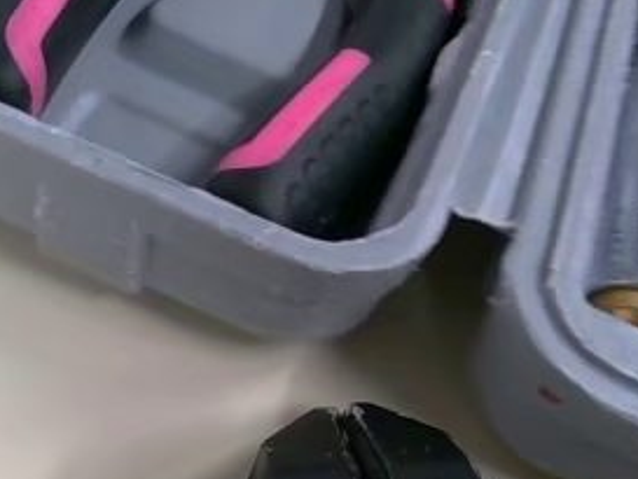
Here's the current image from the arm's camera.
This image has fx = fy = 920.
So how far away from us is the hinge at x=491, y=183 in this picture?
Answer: 9.8 centimeters
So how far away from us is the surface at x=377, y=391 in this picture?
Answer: 10.2 centimeters
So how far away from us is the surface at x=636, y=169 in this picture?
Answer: 11.4 centimeters
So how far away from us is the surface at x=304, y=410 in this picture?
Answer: 9.8 centimeters
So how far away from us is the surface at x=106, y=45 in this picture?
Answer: 11.7 centimeters
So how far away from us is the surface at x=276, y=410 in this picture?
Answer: 9.8 centimeters
